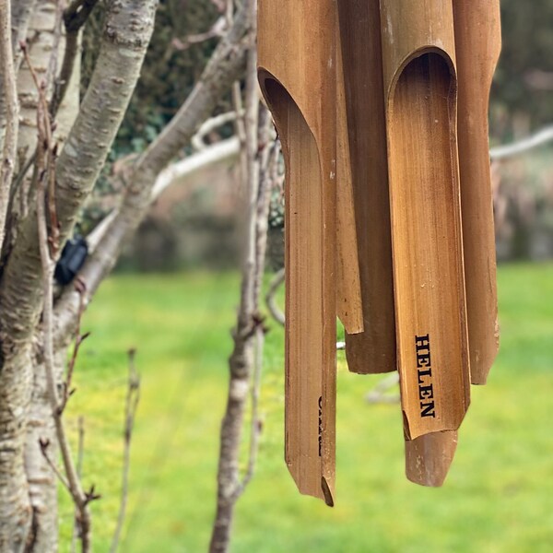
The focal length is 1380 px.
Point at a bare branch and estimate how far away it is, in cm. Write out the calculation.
Position in the image: (47, 314)
Edge pixels: (25, 52), (84, 550)
Apparent size = √((84 − 25)² + (550 − 52)²) = 501 px
True size ≈ 53.2 cm
Depth = focal length × true size / apparent size = 1380 × 53.2 / 501 = 146.5 cm
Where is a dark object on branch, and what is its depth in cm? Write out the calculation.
Position in the image: (71, 260)
Edge pixels: (60, 283), (82, 237)
Apparent size = √((82 − 60)² + (283 − 237)²) = 51 px
True size ≈ 6.3 cm
Depth = focal length × true size / apparent size = 1380 × 6.3 / 51 = 170.5 cm
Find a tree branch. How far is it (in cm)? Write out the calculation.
Position in the image: (160, 158)
Edge pixels: (58, 333), (246, 15)
Apparent size = √((246 − 58)² + (333 − 15)²) = 369 px
True size ≈ 47.3 cm
Depth = focal length × true size / apparent size = 1380 × 47.3 / 369 = 176.9 cm
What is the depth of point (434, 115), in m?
1.244
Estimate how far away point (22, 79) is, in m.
1.582
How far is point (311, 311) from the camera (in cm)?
124.3
